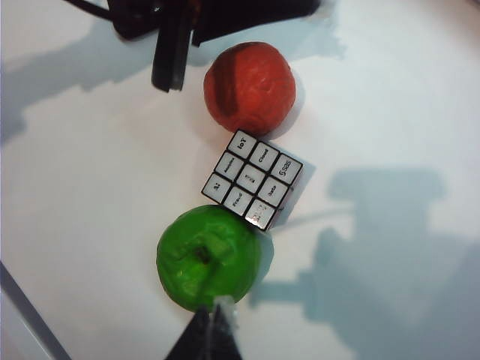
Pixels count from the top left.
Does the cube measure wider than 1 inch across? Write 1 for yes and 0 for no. 1
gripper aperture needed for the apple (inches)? 3.0 inches
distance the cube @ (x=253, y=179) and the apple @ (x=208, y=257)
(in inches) 2.5 inches
